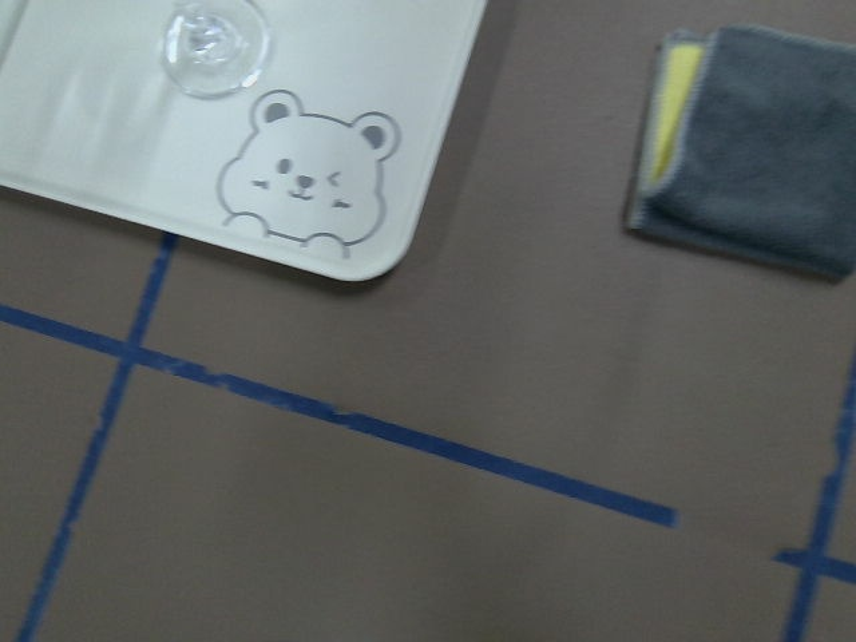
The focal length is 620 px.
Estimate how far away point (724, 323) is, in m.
0.339
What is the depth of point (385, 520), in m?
0.340
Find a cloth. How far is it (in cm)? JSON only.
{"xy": [769, 149], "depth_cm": 33.7}
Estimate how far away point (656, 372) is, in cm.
33.9
